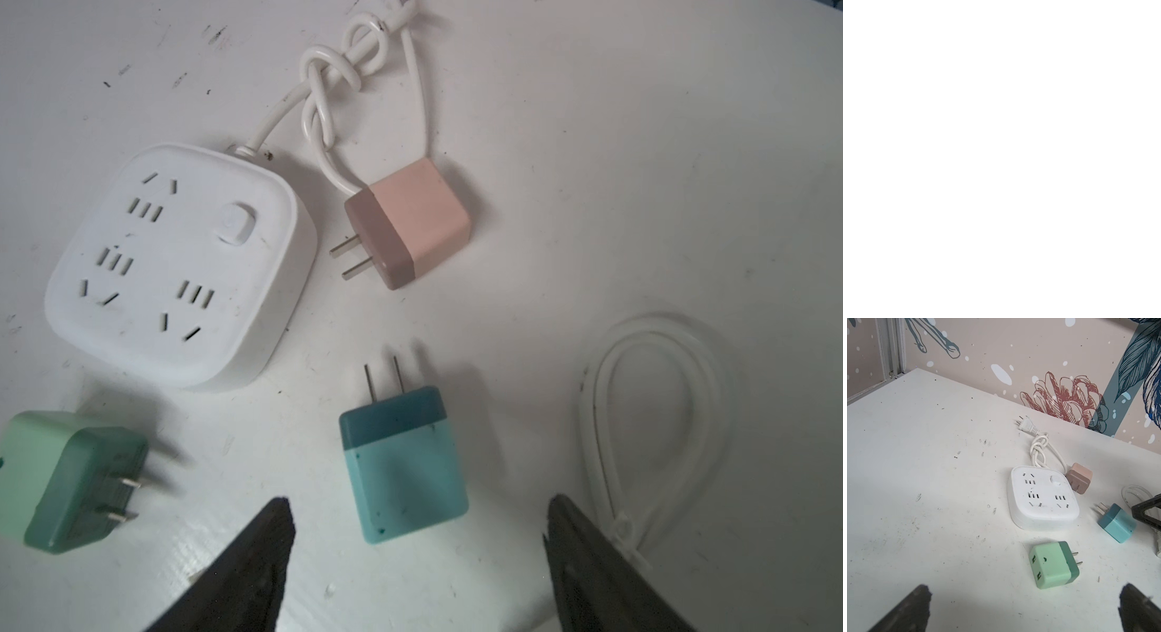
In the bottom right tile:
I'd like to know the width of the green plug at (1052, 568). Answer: Just about 5.1 centimeters.
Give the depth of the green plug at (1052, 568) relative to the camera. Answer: I'd say 21.6 centimeters.
